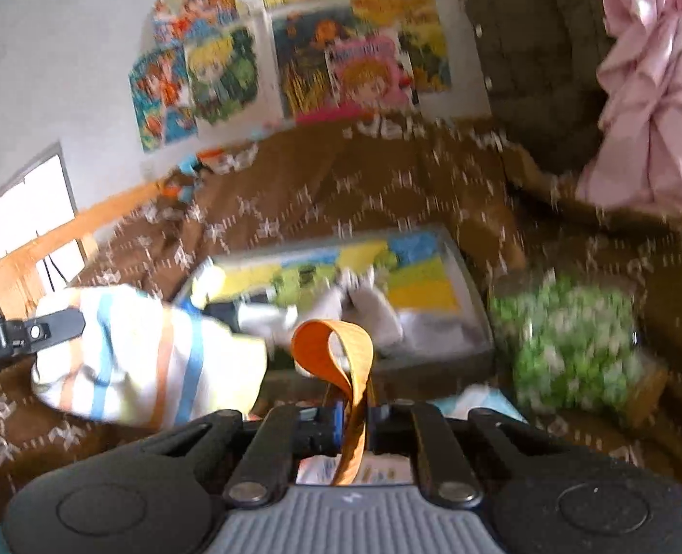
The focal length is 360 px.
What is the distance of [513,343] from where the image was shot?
25.4 centimetres

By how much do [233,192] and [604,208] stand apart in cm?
60.6

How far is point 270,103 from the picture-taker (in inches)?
41.72

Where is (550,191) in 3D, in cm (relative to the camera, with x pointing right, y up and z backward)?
(30.1, 12.9, -44.5)

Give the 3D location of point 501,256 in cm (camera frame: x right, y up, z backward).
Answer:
(16.3, 2.3, -33.9)

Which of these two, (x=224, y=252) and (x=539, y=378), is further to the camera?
(x=224, y=252)

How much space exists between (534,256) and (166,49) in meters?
1.329

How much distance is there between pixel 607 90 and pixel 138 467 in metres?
0.684

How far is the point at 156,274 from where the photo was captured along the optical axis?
0.501 meters

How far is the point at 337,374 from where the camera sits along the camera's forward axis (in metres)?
0.133

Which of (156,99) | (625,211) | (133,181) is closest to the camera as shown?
(625,211)

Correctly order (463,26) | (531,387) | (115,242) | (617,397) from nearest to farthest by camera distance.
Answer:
(617,397) → (531,387) → (115,242) → (463,26)

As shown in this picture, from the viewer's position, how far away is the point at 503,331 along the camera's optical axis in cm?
27.6

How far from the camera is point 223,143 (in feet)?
3.702

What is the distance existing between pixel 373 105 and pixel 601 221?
2.800 feet

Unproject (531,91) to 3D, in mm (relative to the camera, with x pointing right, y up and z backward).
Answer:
(406, 412, -622)

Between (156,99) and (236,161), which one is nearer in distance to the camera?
(236,161)

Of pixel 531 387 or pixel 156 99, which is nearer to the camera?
pixel 531 387

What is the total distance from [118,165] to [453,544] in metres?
1.556

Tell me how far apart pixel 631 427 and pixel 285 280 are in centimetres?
43.9

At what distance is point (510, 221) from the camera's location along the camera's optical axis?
1.304 ft

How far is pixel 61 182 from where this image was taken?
1250 mm

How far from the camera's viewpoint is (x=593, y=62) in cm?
42.0
